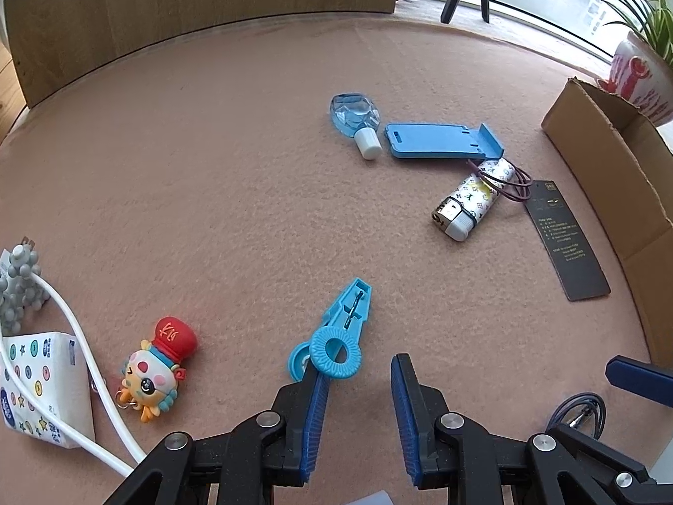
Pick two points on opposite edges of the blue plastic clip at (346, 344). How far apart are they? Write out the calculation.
Physical size ≈ 2.0 cm
Edges: (321, 323), (361, 357)
Apparent size = √((361 - 321)² + (357 - 323)²) = 52 px
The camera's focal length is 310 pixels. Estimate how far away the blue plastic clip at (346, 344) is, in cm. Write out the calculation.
Distance from the camera = focal length × physical size / apparent size = 310 × 2.0 / 52 = 11.9 cm
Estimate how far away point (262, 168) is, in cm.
16.8
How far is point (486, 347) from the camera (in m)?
0.144
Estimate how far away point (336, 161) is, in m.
0.176
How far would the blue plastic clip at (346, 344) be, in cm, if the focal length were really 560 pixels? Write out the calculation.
Distance from the camera = focal length × physical size / apparent size = 560 × 2.0 / 52 = 21.5 cm
